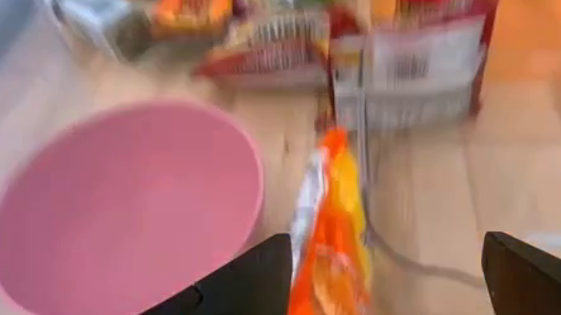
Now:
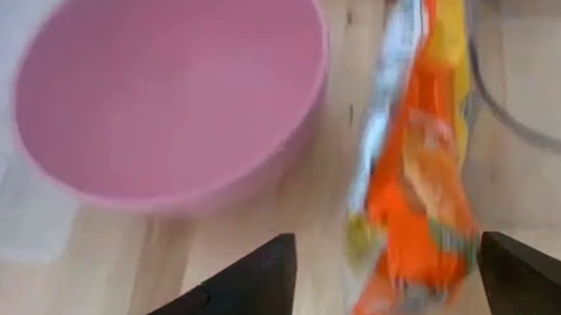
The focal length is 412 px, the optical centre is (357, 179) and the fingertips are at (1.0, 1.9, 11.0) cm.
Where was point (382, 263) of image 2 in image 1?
out of view
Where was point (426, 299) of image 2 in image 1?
out of view
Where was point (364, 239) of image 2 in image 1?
out of view
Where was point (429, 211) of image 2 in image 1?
out of view
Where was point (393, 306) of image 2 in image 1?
out of view
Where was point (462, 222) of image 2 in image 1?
out of view
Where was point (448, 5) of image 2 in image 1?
[345, 168]
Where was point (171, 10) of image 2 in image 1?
[135, 151]
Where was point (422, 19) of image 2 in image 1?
[324, 181]
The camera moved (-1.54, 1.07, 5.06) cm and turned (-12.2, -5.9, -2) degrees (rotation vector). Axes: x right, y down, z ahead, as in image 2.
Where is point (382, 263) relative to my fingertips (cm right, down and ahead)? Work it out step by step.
Match in image 1: out of view, so can't triangulate
Estimated depth ≈ 11.0 cm
Right of the camera = (x − centre x) × depth / focal length = (382 − 357) × 11.0 / 412 = 0.7 cm
Down from the camera = (y − centre y) × depth / focal length = (263 − 179) × 11.0 / 412 = 2.2 cm
From the fingertips = (right, down, depth) − fingertips = (0.7, 2.2, 11.0) − (1.0, 1.9, 11.0) = (-0.3, 0.3, 0.0) cm
Between the fingers? yes
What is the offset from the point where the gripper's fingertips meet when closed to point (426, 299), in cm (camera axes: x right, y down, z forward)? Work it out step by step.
Match in image 1: out of view, so can't triangulate
Estimated depth ≈ 11.3 cm
Right of the camera = (x − centre x) × depth / focal length = (426 − 357) × 11.3 / 412 = 1.9 cm
Down from the camera = (y − centre y) × depth / focal length = (299 − 179) × 11.3 / 412 = 3.3 cm
From the fingertips = (right, down, depth) − fingertips = (1.9, 3.3, 11.3) − (1.0, 1.9, 11.0) = (0.9, 1.4, 0.3) cm
Between the fingers? maybe
